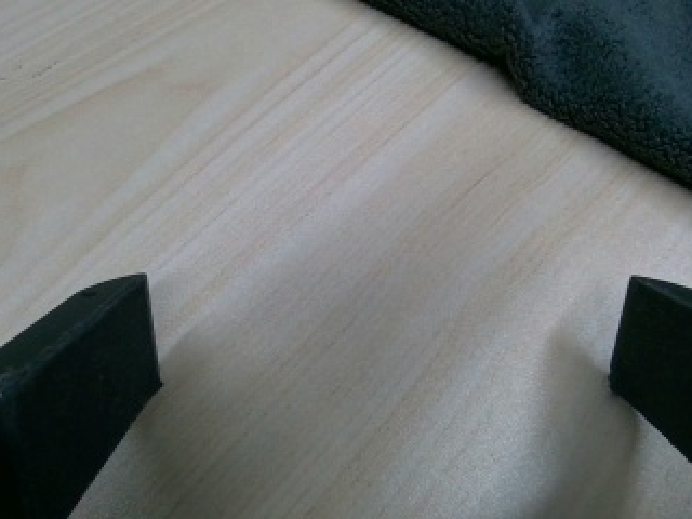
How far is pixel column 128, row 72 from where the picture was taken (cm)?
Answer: 14
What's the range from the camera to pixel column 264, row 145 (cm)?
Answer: 12
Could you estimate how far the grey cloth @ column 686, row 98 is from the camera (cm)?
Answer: 12
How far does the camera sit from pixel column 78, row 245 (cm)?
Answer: 11
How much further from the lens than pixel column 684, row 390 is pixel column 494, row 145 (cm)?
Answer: 5
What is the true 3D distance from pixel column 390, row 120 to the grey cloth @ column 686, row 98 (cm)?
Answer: 8
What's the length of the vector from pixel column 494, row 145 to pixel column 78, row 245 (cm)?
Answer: 11
